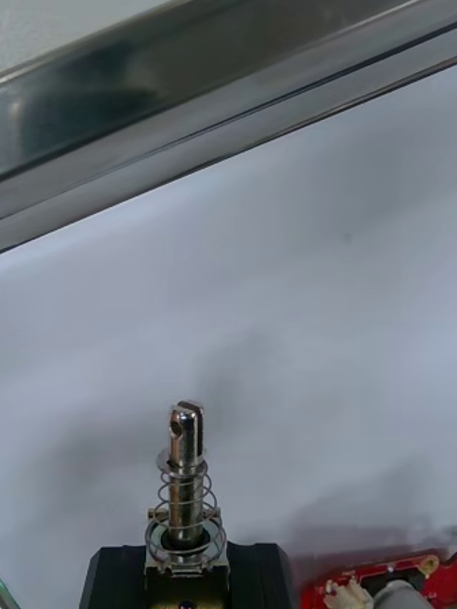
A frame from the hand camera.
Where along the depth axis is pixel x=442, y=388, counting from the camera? About 13.1 centimetres.
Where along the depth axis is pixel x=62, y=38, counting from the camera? About 9.4 centimetres.
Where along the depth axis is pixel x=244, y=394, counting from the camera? About 11.9 centimetres.
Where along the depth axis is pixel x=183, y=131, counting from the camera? About 8.3 centimetres.
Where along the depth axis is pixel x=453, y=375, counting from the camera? About 13.0 centimetres.
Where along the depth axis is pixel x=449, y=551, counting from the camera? About 14.6 centimetres.
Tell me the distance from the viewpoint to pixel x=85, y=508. About 11.8 centimetres.
